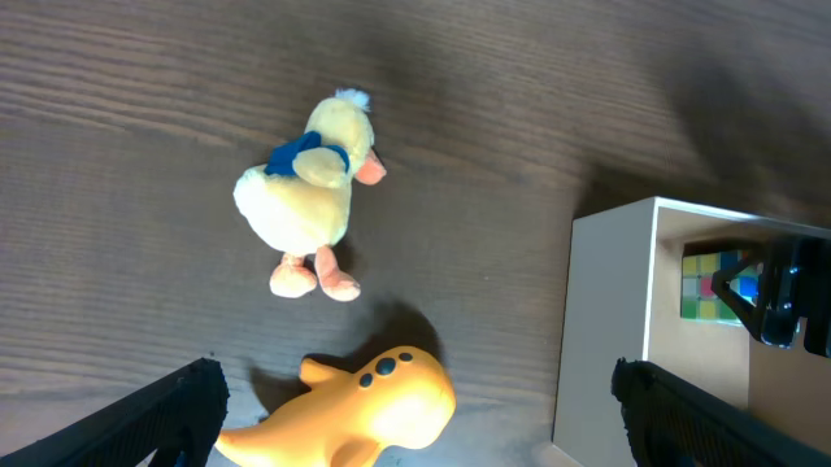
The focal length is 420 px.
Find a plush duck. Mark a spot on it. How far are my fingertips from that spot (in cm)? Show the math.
Where the fingertips would meet: pixel (414, 384), depth ≈ 9.5 cm
Plush duck: pixel (292, 192), depth ≈ 26.6 cm
Forward = object depth − fingertip depth = 26.6 − 9.5 = 17.1 cm
Right of the fingertips ≈ -7.8 cm
Down from the fingertips ≈ -6.0 cm
Straight-line distance = √(forward² + right² + down²) = √(17.1² + (-7.8)² + (-6.0)²) = 19.7 cm
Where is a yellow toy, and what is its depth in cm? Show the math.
Position in the image: (373, 409)
Edges: (262, 421), (454, 397)
Span in pixels = √((454 − 262)² + (421 − 397)²) = 193 px
Physical span ≈ 12.3 cm
Depth = focal length × physical span / span in pixels = 420 × 12.3 / 193 = 26.8 cm
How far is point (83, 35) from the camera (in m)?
0.32
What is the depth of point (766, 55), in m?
0.43
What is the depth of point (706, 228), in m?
0.31
